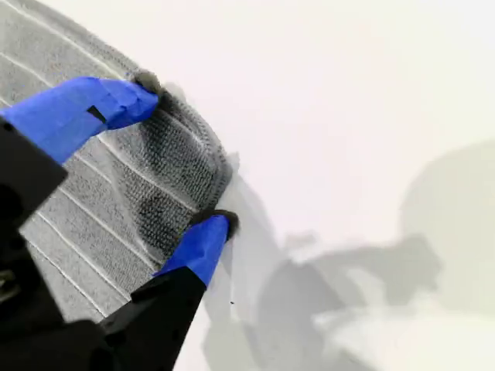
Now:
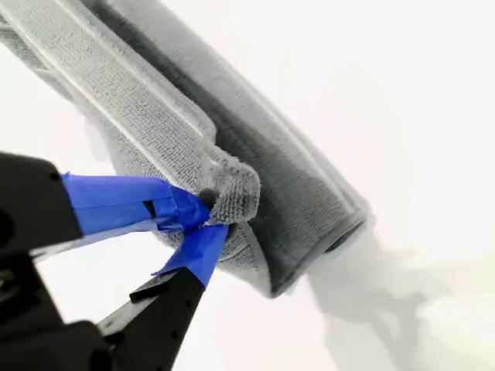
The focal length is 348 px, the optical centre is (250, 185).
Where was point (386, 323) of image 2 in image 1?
out of view
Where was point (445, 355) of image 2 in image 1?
out of view
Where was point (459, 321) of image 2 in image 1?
out of view
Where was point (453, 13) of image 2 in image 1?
out of view
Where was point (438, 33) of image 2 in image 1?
out of view
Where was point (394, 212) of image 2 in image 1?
out of view
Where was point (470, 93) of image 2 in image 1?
out of view
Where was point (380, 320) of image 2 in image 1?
out of view
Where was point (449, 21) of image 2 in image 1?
out of view
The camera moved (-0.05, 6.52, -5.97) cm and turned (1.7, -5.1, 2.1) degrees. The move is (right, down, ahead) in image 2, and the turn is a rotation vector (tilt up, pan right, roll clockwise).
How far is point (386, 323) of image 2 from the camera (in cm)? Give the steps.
Match in image 1: out of view, so can't triangulate
Estimated depth ≈ 18.0 cm
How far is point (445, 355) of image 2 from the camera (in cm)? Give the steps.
Match in image 1: out of view, so can't triangulate
Estimated depth ≈ 16.6 cm
